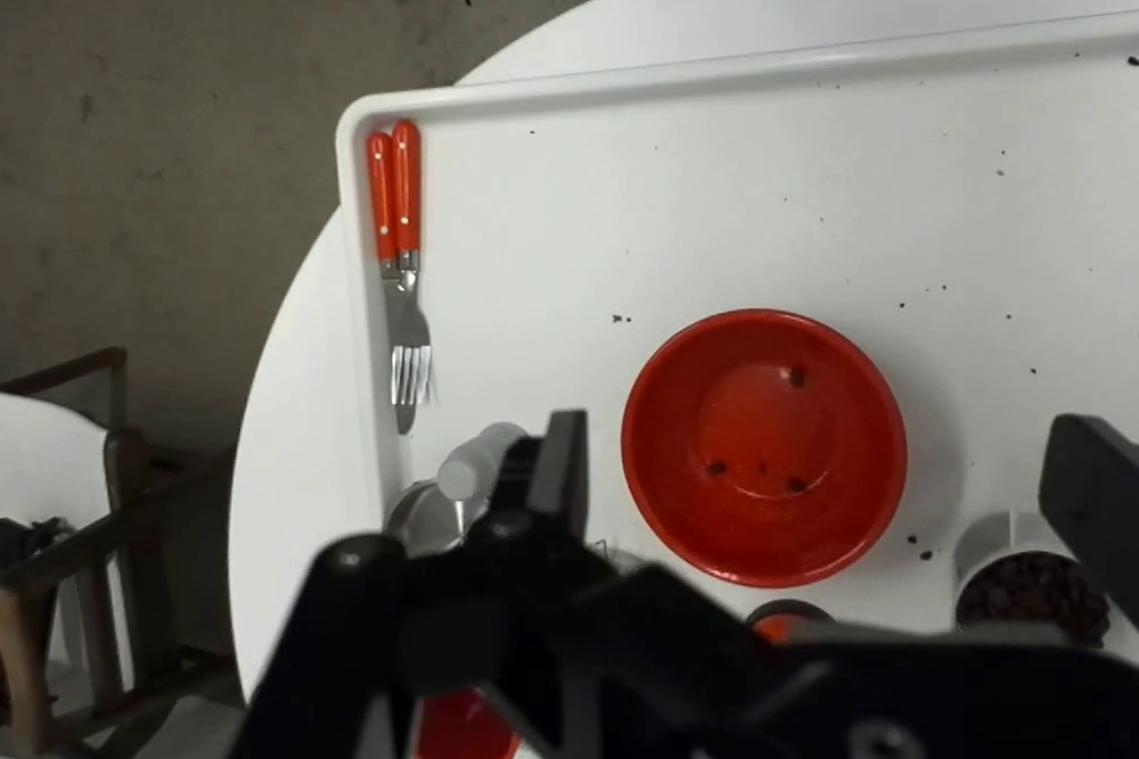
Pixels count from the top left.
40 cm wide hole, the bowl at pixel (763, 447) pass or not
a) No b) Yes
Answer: b
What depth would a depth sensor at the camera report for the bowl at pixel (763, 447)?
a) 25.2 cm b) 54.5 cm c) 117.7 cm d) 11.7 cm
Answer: b
